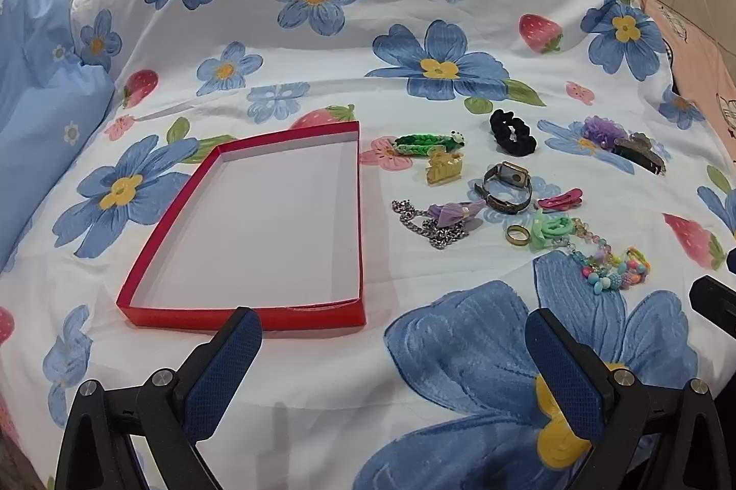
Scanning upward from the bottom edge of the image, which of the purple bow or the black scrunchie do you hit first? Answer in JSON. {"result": "the purple bow"}
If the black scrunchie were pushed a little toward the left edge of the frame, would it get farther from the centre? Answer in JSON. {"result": "no"}
